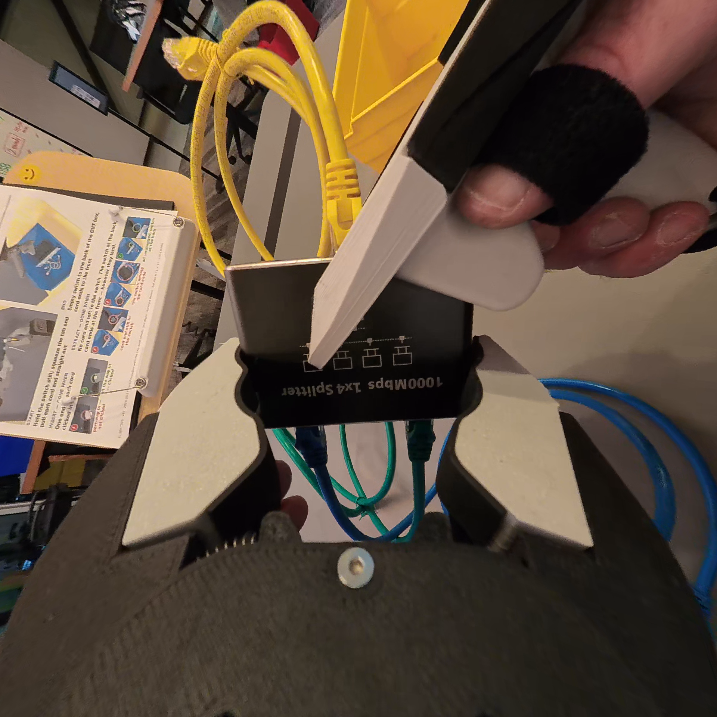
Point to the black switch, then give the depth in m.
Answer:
(271, 310), 0.104 m

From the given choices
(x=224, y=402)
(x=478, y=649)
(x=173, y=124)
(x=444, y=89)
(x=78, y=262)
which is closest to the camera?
(x=478, y=649)

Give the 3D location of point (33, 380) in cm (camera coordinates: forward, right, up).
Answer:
(33.5, -36.2, -2.5)

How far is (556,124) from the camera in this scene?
6.4 centimetres

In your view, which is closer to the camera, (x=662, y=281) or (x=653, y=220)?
(x=653, y=220)

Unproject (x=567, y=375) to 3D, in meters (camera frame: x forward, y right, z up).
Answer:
(0.221, 0.154, -0.013)

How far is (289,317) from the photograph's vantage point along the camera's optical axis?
0.104m

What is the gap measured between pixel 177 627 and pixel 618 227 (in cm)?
15.1

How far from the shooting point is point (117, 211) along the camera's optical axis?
0.362m

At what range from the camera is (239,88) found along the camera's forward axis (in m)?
3.163

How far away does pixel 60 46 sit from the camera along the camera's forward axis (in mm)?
4743

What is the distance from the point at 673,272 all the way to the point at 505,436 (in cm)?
21.6

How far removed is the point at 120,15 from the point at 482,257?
2847mm

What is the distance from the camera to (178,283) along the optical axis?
1.160 feet

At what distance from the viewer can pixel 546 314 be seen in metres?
0.238

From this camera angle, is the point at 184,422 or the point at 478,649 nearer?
the point at 478,649

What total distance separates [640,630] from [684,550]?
19.9cm

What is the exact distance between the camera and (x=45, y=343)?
0.342 meters
